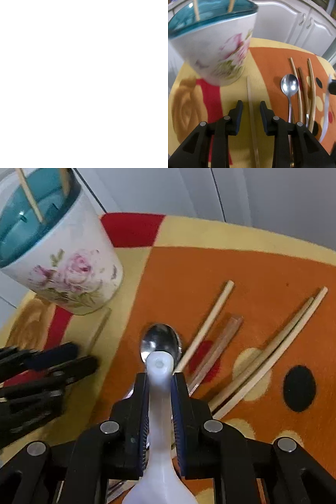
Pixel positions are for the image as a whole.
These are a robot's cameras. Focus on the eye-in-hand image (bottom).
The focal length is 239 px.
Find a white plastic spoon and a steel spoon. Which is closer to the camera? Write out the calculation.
White plastic spoon: at (159, 437), depth ≈ 12.4 cm
Steel spoon: at (162, 340), depth ≈ 18.5 cm
Depths: 12.4 < 18.5
Closer to the camera: white plastic spoon
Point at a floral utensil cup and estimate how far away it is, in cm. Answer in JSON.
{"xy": [72, 274], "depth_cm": 20.9}
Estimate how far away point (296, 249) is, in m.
0.199
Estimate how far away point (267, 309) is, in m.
0.187
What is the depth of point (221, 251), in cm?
23.4
